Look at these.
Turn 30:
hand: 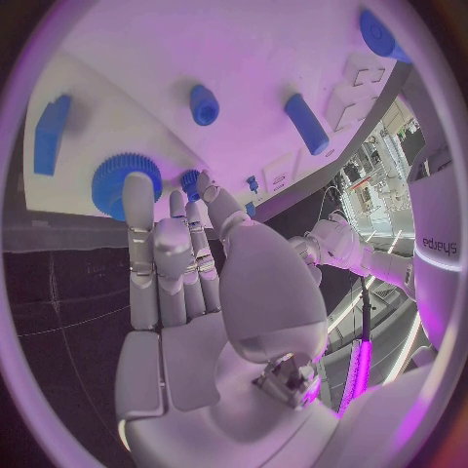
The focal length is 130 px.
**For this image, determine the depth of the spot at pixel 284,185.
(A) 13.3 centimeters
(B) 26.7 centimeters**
B

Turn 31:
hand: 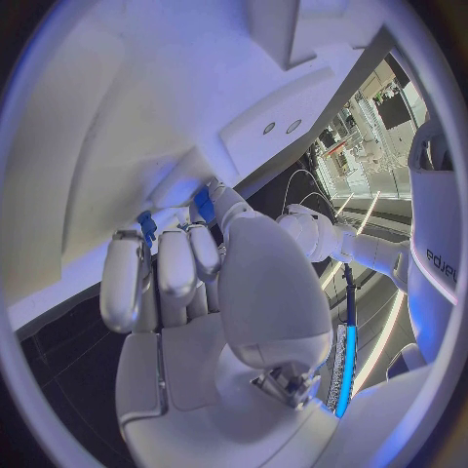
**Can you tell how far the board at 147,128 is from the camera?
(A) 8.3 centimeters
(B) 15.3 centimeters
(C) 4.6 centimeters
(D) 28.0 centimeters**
C

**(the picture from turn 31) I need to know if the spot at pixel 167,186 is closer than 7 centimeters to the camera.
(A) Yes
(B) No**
B

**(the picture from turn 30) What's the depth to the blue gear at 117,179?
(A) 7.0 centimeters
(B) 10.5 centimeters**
A

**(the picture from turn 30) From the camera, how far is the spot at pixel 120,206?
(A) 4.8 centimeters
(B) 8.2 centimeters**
B

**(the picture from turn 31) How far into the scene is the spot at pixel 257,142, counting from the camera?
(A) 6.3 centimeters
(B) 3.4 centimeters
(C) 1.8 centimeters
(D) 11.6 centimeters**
D

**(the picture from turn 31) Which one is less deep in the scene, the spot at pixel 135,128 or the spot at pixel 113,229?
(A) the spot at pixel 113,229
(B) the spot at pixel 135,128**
B

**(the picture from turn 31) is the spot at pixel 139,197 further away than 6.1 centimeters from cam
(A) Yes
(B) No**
A

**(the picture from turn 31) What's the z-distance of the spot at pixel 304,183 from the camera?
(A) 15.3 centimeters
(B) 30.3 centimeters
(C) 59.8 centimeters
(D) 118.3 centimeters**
C

